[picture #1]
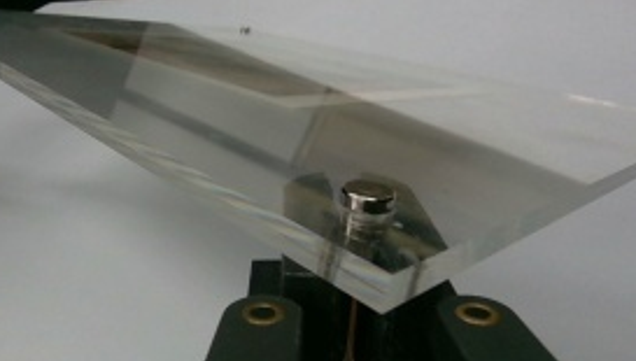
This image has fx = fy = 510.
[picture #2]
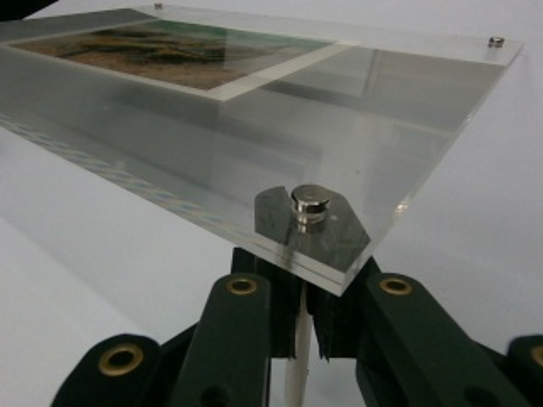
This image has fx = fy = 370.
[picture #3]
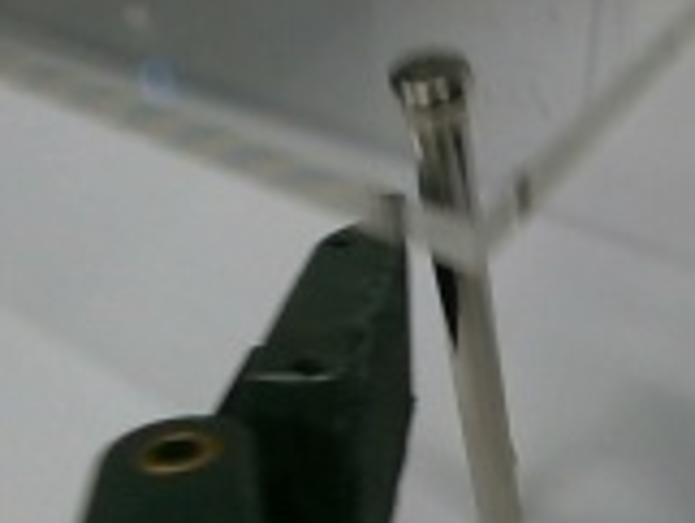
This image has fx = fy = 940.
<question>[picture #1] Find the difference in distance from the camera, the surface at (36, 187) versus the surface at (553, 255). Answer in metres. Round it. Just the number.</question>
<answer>0.11</answer>
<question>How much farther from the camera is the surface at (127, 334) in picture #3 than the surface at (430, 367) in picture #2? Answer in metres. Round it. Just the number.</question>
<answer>0.12</answer>
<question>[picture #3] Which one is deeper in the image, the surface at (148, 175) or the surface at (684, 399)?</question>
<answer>surface at (148, 175)</answer>
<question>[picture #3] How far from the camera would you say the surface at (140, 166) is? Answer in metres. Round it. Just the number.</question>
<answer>0.20</answer>
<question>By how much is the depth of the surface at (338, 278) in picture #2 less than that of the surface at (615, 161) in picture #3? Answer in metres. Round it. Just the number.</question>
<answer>0.09</answer>
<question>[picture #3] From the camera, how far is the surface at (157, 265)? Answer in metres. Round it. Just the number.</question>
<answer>0.18</answer>
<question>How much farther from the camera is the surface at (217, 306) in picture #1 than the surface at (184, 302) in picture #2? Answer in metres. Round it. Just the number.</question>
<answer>0.06</answer>
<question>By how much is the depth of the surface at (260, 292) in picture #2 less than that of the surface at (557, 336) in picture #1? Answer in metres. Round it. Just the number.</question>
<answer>0.10</answer>
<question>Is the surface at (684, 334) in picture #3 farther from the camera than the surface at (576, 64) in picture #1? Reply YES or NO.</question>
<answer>NO</answer>
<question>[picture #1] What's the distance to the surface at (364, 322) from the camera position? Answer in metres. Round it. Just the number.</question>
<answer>0.09</answer>
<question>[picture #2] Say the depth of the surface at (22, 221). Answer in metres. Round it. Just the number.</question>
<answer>0.19</answer>
